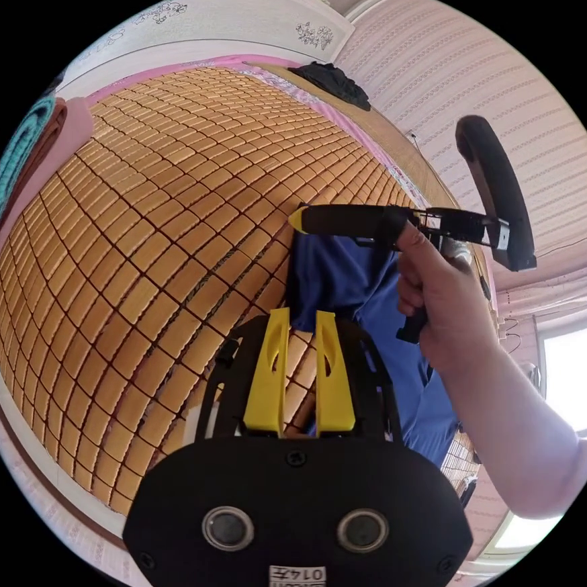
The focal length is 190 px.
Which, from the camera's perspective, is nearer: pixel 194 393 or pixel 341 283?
pixel 194 393

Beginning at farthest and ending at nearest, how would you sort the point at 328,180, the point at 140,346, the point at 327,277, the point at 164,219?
1. the point at 328,180
2. the point at 327,277
3. the point at 164,219
4. the point at 140,346

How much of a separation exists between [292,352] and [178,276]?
147 mm

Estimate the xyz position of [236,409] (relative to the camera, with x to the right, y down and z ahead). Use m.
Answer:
(-0.022, 0.043, 0.061)

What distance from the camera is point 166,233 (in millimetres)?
177

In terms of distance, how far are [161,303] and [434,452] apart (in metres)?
0.624

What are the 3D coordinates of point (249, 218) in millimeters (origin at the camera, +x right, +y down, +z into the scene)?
(-57, -97, 232)

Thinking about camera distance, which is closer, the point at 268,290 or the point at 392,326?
the point at 268,290

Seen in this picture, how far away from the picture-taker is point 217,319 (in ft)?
0.595

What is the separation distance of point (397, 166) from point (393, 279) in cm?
66.2

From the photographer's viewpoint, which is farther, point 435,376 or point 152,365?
point 435,376

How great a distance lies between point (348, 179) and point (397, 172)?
1.375 ft

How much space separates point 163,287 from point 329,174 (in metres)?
0.364

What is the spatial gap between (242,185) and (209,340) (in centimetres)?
21.2

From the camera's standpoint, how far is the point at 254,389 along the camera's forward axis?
2.73 inches

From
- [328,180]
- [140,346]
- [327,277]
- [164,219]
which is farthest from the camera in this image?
[328,180]

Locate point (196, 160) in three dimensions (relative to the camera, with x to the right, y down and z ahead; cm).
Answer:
(-14.5, -19.9, 22.0)

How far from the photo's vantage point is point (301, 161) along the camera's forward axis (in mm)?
319

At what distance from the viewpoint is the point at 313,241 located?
258 mm

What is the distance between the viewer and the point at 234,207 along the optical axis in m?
0.226

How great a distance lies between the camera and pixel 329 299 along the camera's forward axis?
9.70 inches

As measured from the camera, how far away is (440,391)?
1.103ft

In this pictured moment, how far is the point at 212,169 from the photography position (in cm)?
22.7
